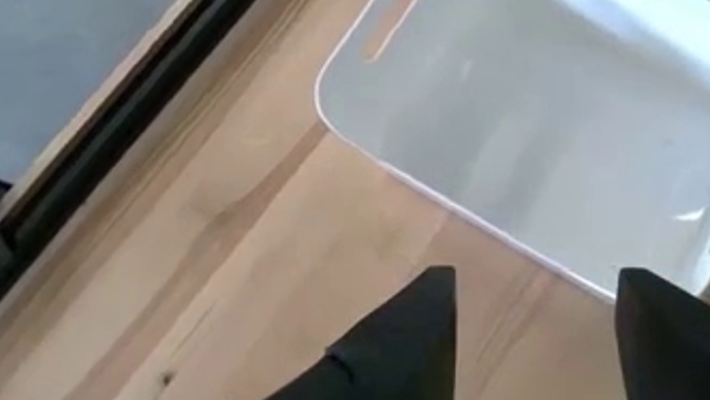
[INFO] camera proximity the spot at pixel [563, 202] vs the spot at pixel [84, 356]: The spot at pixel [563, 202].
[INFO] camera proximity the spot at pixel [73, 356] vs the spot at pixel [499, 326]: The spot at pixel [499, 326].
[INFO] camera proximity the spot at pixel [199, 172] vs the spot at pixel [554, 122]: The spot at pixel [554, 122].
[INFO] depth of the spot at pixel [142, 93]: 17.4 inches.
[INFO] distance between the spot at pixel [199, 172] and the spot at pixel [84, 356]: 4.7 inches.
[INFO] real distance the spot at pixel [563, 202] to the spot at pixel [554, 122]: 1.8 inches.
